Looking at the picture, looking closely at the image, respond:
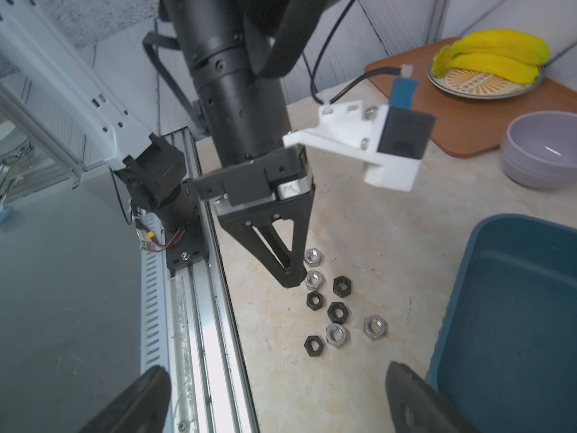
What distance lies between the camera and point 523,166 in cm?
34.9

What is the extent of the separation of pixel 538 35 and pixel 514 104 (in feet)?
0.493

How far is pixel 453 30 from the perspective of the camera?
63.7 centimetres

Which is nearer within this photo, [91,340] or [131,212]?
[91,340]

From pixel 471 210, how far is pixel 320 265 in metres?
0.232

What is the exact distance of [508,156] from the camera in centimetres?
36.0

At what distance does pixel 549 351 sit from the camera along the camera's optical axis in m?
0.253

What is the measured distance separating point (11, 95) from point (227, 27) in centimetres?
59.7

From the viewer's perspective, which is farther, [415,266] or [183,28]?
[415,266]

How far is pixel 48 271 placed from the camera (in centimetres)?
41.8

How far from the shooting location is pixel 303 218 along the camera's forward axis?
0.540ft

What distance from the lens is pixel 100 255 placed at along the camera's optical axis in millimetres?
419

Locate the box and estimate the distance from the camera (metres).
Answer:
(536, 318), 0.273 metres

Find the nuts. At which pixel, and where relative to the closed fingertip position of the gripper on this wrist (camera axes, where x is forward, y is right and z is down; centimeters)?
(338, 311), offset (22.0, 6.7, 6.0)

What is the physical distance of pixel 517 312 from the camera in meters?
0.278

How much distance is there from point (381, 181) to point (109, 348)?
0.398 meters

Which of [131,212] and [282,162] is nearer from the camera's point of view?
[282,162]

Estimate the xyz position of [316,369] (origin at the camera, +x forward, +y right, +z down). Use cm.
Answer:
(27.8, 3.3, 16.9)

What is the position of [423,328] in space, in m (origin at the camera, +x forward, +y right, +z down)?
(0.285, 0.158, 0.123)
